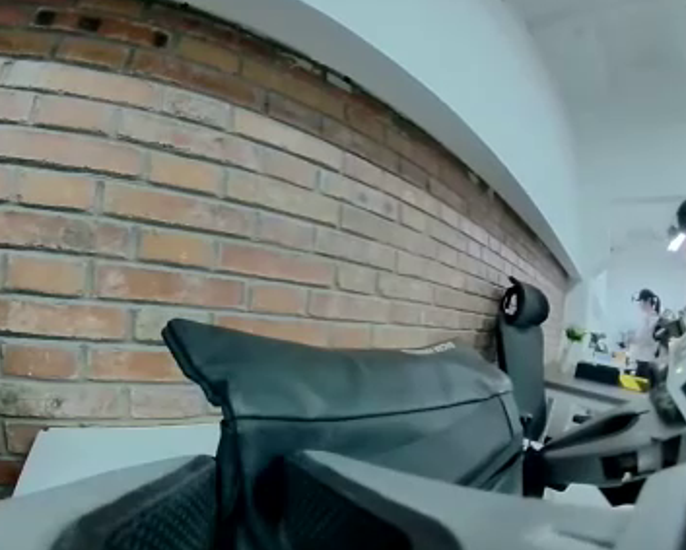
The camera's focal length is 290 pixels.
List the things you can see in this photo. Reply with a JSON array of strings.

["brick wall", "black bag", "gripper fingers", "dark upright object with a rolled top", "person in a dark cap", "green plant", "counter", "yellow object", "white ceiling"]

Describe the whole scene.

A black bag with a folded, smooth surface sits at the gripper's fingers, with a reddish-orange brick wall behind it. To the right is a dark upright object with a rolled top, and beyond it a counter holds a plant and various items. A person in a dark cap is in the bright background at the far right.

Guess how far the bag at (387,407) is from the lens. Use millimetres. Answer in a sentence.

The image puts the bag at (387,407) at a depth of 140 millimetres.

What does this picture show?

A gripper is at a black bag in front of a brick wall, with a person and a cluttered counter in the background.

How much distance separates the camera from the spot at (236,350)? Use millimetres. Answer in a sentence.

The estimated depth of the spot at (236,350) from the camera is 112 millimetres.

